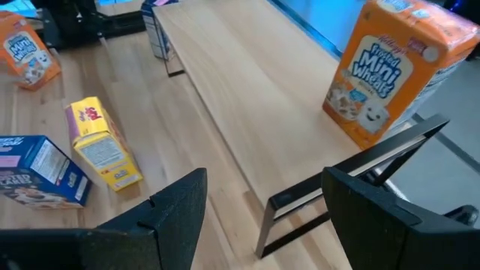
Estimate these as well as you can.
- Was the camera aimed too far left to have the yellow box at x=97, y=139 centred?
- no
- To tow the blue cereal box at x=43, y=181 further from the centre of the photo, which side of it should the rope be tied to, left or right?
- left
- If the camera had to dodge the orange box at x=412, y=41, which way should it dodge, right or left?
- left
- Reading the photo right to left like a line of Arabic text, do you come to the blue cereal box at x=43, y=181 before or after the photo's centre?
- after
